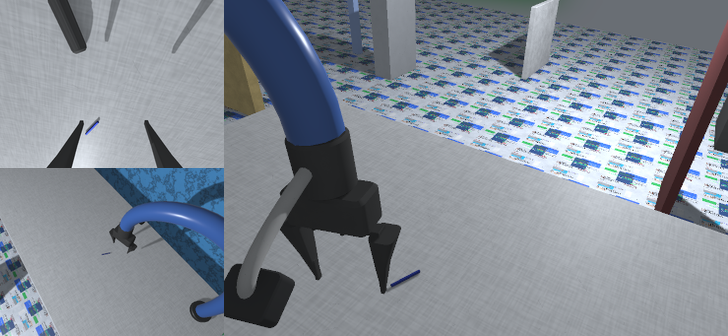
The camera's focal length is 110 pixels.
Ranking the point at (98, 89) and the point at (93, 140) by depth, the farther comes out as the point at (93, 140).
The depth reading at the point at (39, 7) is 13.1 centimeters.
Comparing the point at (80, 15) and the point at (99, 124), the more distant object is the point at (99, 124).
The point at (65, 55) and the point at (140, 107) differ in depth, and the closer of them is the point at (65, 55).
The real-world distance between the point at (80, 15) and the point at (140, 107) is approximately 16.3 centimeters.
